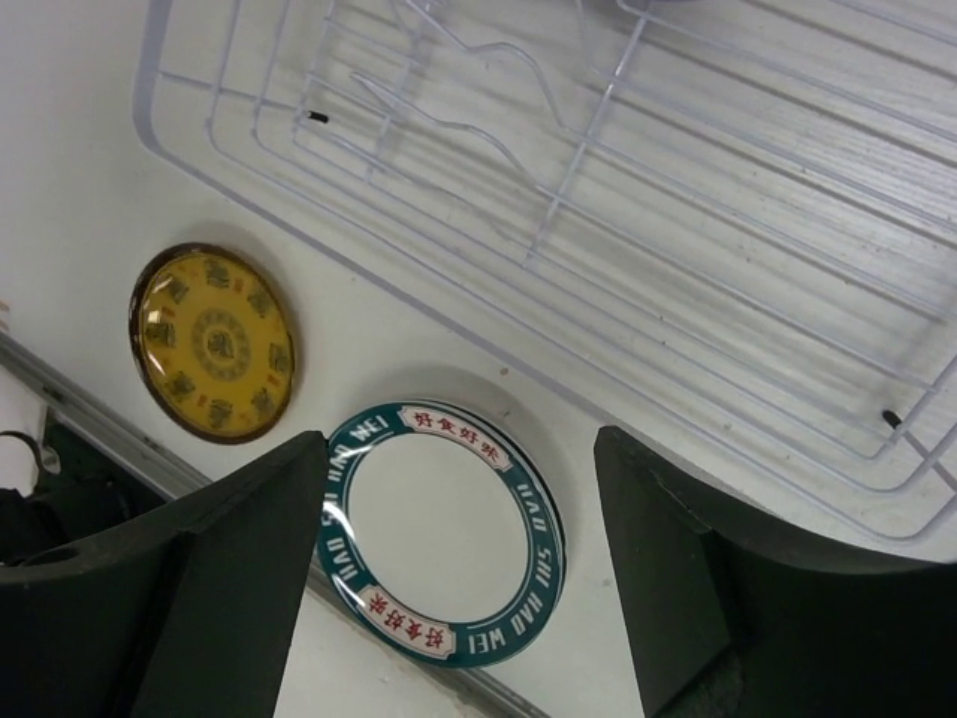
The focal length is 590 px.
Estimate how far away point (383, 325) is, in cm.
38.7
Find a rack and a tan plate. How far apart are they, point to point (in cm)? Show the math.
Rack: at (673, 205), depth: about 30.1 cm
Tan plate: at (211, 329), depth: about 44.6 cm
Offset across the image: about 30.8 cm
Depth offset = 44.6 - 30.1 = 14.5 cm
Total distance = sqrt(offset across the image^2 + depth offset^2) = sqrt(30.8^2 + 14.5^2) = 34.0 cm
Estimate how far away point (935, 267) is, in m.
0.262
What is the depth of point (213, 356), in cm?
44.9
